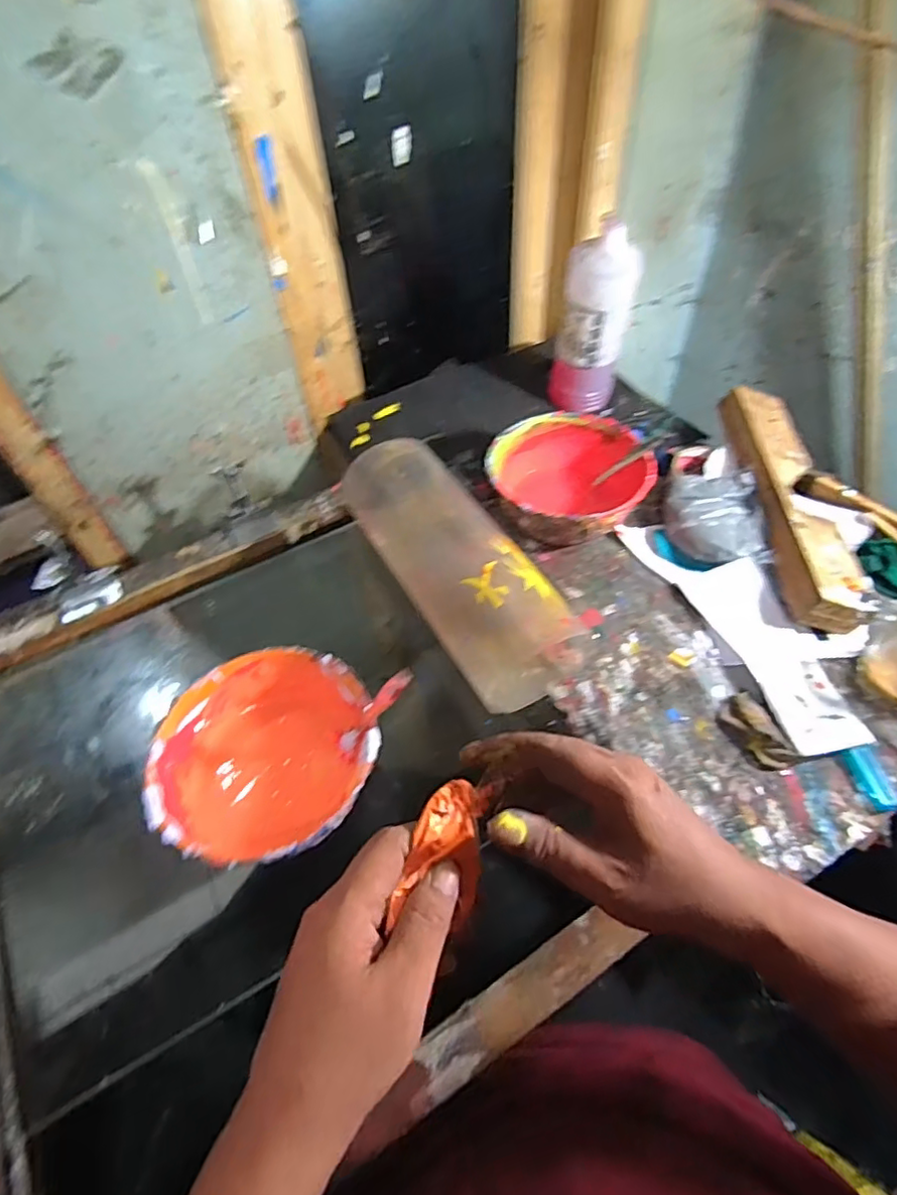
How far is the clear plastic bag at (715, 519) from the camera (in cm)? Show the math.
Edge pixels: (663, 519), (763, 519)
Physical span ~ 11.2 cm
Apparent span = 763 - 663 = 100 px
Focal length ~ 600 px
Depth = focal length * physical span / apparent span = 600 * 11.2 / 100 = 67.2 cm
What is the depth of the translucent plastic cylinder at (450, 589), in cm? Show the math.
Edge pixels: (373, 445), (551, 692)
Physical span ~ 32.0 cm
Apparent span = sqrt((551 - 373)**2 + (692 - 445)**2) = 304 px
Depth = focal length * physical span / apparent span = 600 * 32.0 / 304 = 63.2 cm
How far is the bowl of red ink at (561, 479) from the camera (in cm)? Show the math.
Edge pixels: (484, 470), (658, 470)
Physical span ~ 20.1 cm
Apparent span = 658 - 484 = 174 px
Depth = focal length * physical span / apparent span = 600 * 20.1 / 174 = 69.3 cm
